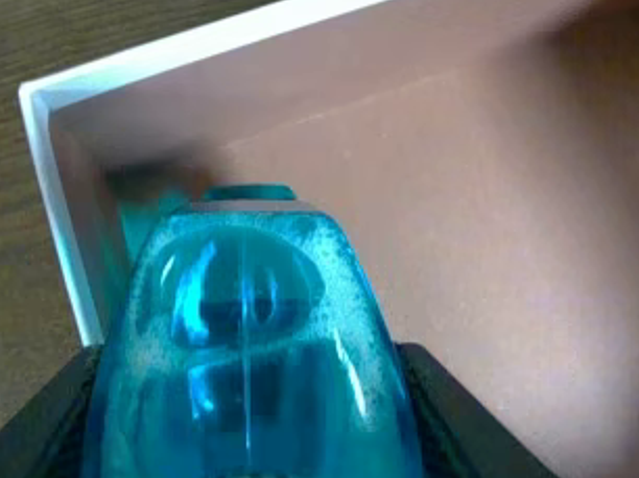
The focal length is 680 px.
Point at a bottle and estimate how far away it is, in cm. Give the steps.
Position in the image: (251, 412)
Edges: (105, 349), (393, 349)
Size in the image = 393 − 105 = 288 px
Physical size ≈ 3.5 cm
Distance from the camera = focal length × physical size / size in the image = 680 × 3.5 / 288 = 8.3 cm
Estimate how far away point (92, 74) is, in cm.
13.7
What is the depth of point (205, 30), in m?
0.141
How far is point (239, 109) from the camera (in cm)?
19.0
